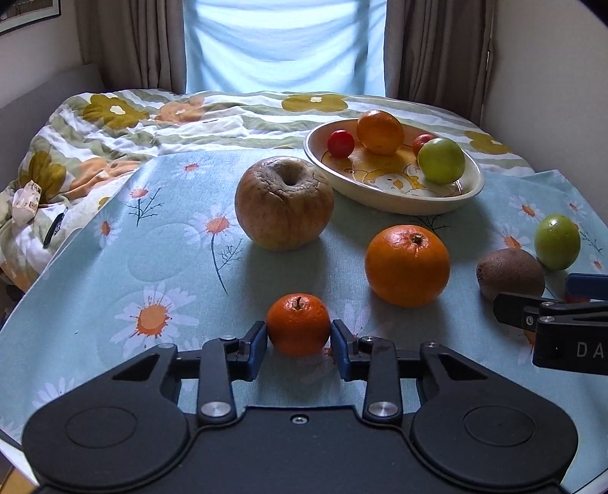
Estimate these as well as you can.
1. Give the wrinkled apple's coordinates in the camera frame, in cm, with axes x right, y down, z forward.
-1.0, -3.8, 17.7
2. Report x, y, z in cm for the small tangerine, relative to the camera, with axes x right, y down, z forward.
0.0, 3.0, 13.9
